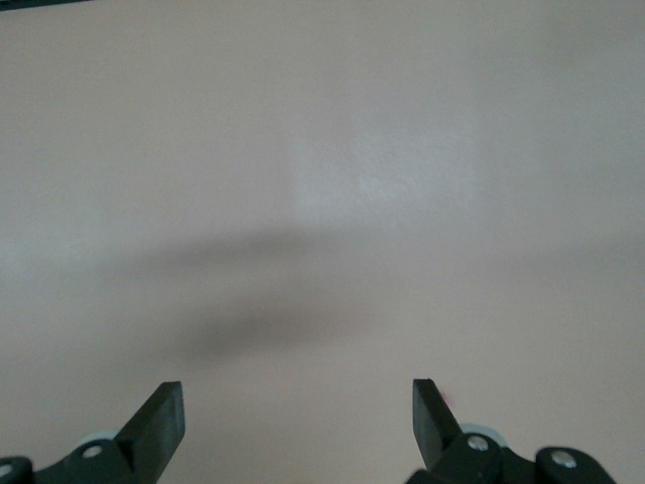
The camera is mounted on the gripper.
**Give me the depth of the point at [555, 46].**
Its depth is about 15.3 in.

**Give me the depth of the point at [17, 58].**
Its depth is about 14.8 in.

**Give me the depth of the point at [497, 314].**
Its depth is about 16.1 in.

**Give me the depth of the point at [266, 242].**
Its depth is about 15.8 in.

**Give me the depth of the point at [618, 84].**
Its depth is about 15.5 in.

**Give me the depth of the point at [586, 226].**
Its depth is about 15.9 in.

